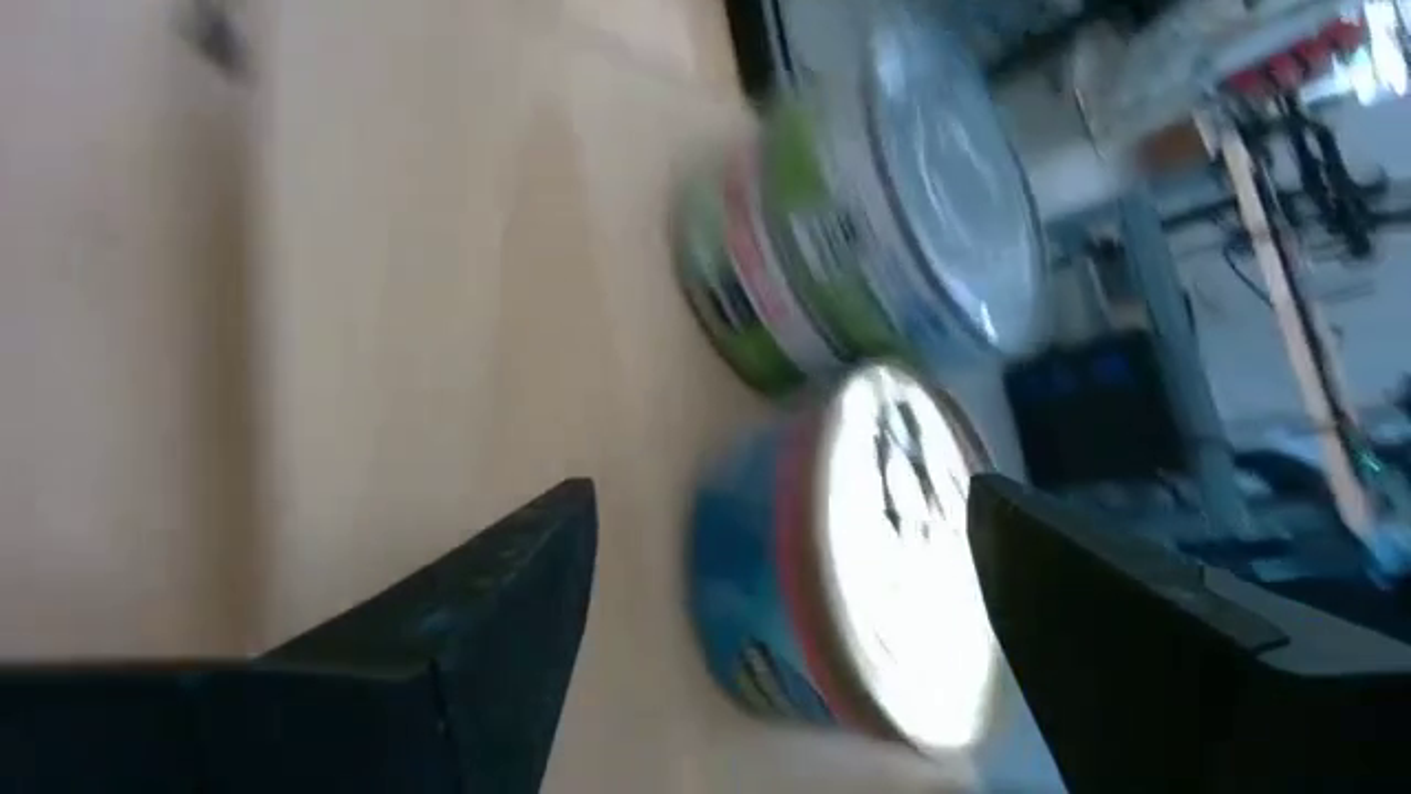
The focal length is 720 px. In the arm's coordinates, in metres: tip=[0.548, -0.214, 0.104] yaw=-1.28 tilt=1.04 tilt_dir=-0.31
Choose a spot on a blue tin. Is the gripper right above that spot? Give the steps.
Blue tin: at (849, 554)
Spot straight below the gripper: (569, 568)
Offset right in the image ≈ 0.027 m
Offset up in the image ≈ -0.001 m
Image right, in the arm's axes = (cos(yaw), sin(yaw)) = (cos(-1.28), sin(-1.28)) = (0.287, -0.958)
Image up, in the arm's axes = (-sin(yaw), cos(yaw)) = (0.958, 0.287)
Move = offset right × image right + offset up × image up = 0.027 × (0.287, -0.958) + (-0.001) × (0.958, 0.287) = (0.007, -0.026) m
New position = tip + move = (0.548, -0.214) + (0.007, -0.026) = (0.555, -0.240) m
Distance to move = √(0.007² + (-0.026)²) = 0.027 m
Lined up (within 0.02 m)? 0.027 ≥ 0.02, so no
